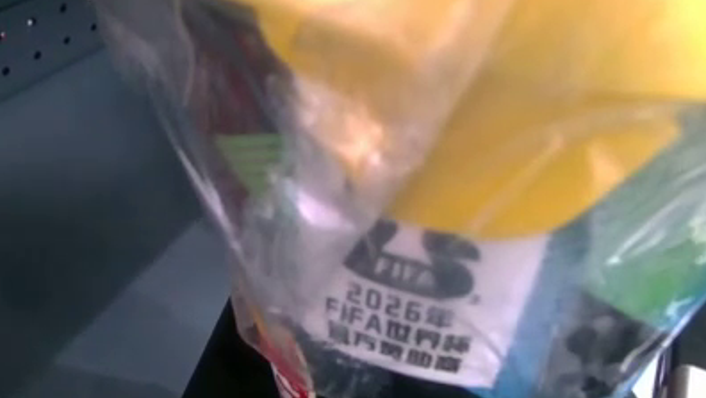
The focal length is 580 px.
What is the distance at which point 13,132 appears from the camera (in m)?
0.353

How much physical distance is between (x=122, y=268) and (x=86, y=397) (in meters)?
0.073

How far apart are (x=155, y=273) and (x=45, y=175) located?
0.094m

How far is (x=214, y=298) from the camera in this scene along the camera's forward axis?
30.7 centimetres

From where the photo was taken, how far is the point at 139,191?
0.347 metres

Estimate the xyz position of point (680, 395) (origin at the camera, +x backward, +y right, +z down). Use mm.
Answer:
(-447, 252, 150)

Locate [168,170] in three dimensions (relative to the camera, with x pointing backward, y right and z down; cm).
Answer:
(-36.6, -11.3, -1.8)

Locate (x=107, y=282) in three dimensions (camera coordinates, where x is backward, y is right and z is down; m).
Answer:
(-0.297, -0.124, 0.043)

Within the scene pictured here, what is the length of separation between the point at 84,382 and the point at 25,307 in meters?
0.051

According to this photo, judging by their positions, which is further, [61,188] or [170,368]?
[61,188]

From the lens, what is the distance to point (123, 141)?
37.3 centimetres

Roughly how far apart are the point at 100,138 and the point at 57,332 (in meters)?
0.143

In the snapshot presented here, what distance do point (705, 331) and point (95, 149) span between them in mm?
493

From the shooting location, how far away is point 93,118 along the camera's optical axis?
380 mm

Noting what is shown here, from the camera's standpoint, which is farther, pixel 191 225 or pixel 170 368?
pixel 191 225

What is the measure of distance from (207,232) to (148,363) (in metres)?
0.089

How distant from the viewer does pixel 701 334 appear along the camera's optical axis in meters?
0.490

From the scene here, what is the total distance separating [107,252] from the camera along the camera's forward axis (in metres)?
0.310

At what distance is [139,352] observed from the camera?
0.899 feet

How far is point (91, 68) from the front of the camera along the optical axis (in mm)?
414
